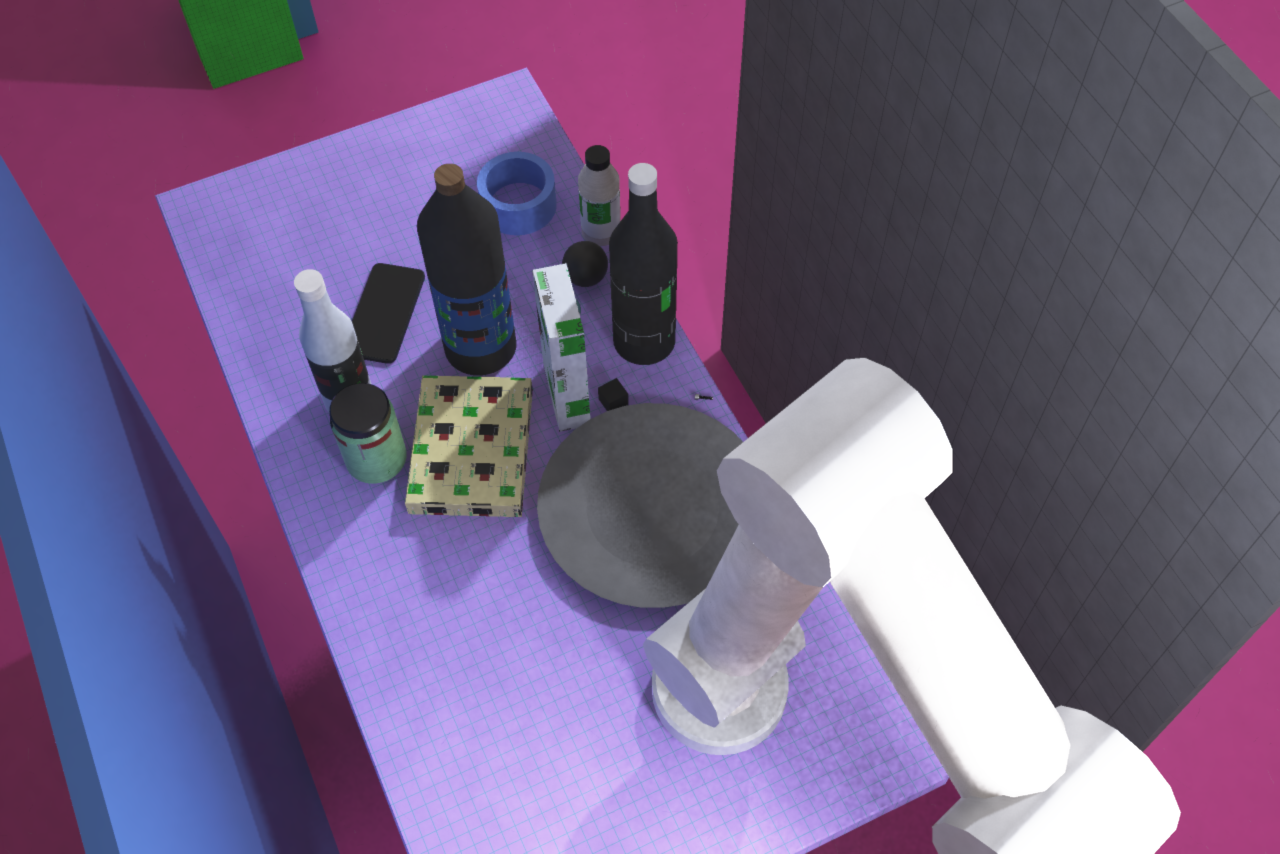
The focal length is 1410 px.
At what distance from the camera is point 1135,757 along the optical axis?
89.9 cm

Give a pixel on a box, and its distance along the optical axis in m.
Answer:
(562,346), 1.505 m

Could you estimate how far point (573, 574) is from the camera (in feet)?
5.05

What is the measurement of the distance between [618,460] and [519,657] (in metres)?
0.26

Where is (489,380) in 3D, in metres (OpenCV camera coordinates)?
(-0.176, -0.055, 1.657)

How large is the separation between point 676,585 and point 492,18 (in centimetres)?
214.8

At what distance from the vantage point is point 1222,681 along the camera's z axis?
8.094 feet

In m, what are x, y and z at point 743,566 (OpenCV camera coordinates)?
(0.080, 0.107, 1.088)

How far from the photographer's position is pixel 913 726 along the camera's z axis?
1.47m

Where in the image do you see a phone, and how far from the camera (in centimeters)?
[386, 310], 173.4 centimeters

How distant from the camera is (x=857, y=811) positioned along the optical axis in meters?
1.42

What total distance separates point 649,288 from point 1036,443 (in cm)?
54.2

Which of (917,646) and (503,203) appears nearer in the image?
(917,646)

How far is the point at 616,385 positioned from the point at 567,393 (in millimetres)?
88

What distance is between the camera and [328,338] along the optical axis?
153.3 centimetres

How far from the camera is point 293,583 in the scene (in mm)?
2578

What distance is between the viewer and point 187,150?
122.73 inches

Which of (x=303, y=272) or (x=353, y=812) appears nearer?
(x=303, y=272)
